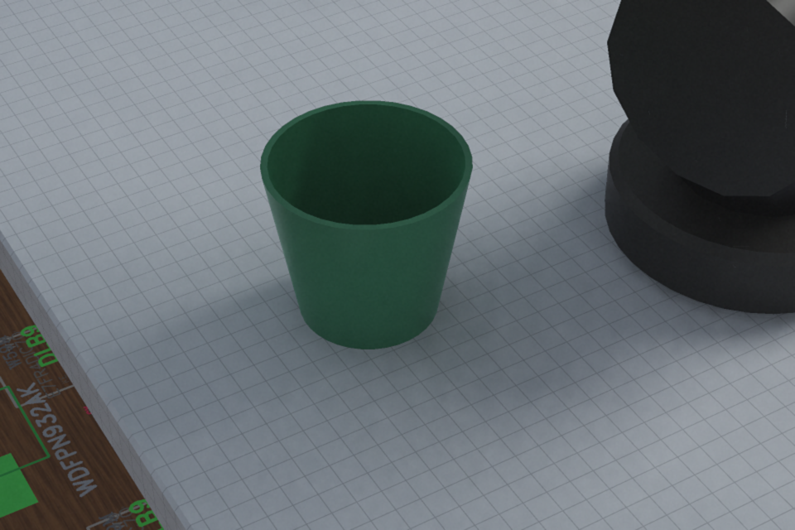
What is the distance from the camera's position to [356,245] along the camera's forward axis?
685 mm

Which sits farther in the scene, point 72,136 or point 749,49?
point 72,136

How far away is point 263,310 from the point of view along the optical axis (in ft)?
2.485

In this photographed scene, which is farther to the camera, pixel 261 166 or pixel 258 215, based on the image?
pixel 258 215

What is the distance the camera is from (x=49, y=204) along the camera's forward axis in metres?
0.814

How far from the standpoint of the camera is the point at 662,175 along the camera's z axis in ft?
2.536

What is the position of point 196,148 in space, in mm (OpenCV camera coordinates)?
(-99, -57, 847)

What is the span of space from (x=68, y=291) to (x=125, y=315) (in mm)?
32

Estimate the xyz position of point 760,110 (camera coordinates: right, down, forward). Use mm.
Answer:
(146, -62, 691)

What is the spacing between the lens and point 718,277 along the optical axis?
74.2cm

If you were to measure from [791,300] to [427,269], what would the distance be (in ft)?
0.531

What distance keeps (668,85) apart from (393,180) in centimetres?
12.8

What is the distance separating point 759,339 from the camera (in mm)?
742

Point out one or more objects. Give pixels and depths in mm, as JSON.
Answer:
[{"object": "cup", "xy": [367, 186], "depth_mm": 762}]

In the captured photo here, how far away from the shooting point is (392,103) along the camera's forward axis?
742mm

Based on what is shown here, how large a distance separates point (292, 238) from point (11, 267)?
0.166 meters

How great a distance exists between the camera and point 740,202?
0.749 meters
